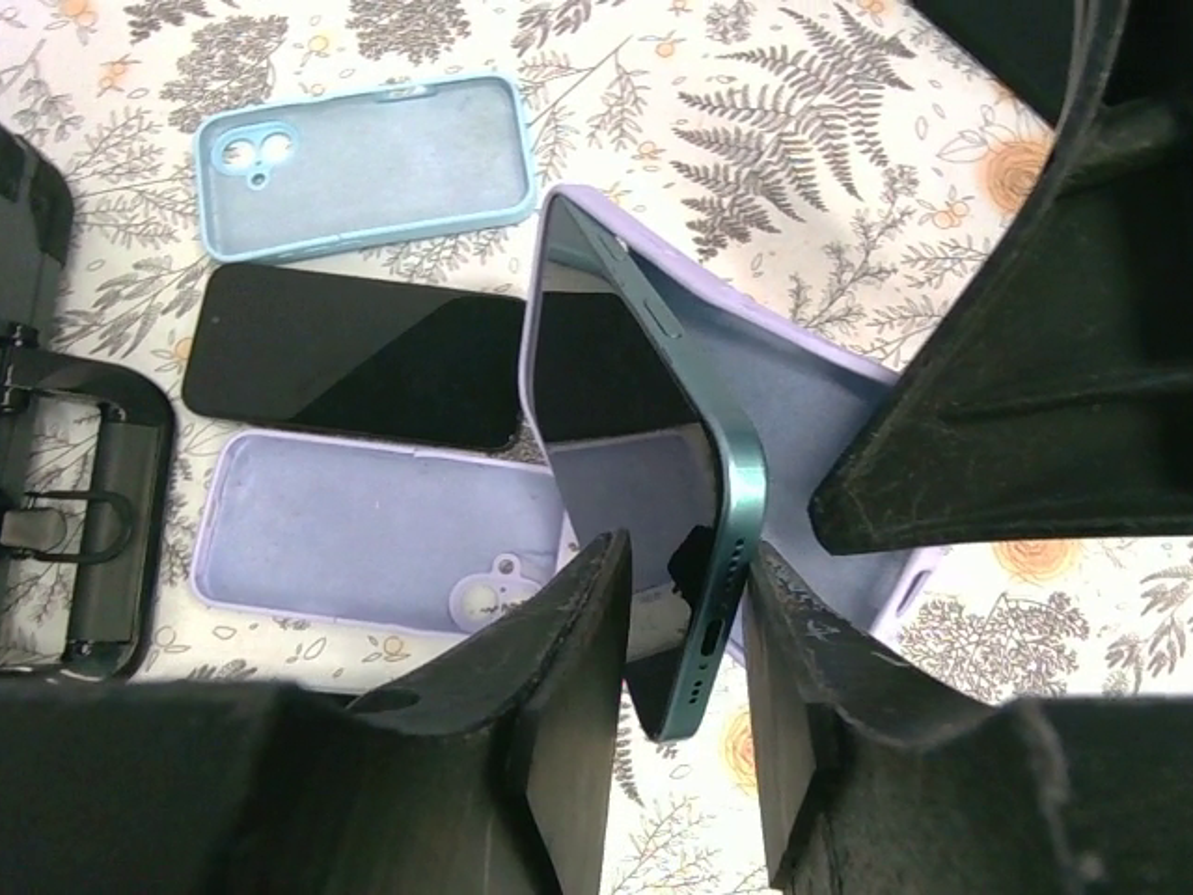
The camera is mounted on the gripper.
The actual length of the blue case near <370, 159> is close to 6.1 inches.
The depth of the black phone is 13.7 inches.
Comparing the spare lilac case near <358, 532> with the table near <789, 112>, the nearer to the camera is the spare lilac case.
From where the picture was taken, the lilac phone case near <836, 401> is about 6.2 inches away.
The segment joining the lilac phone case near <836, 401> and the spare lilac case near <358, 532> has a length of 9.8 inches.
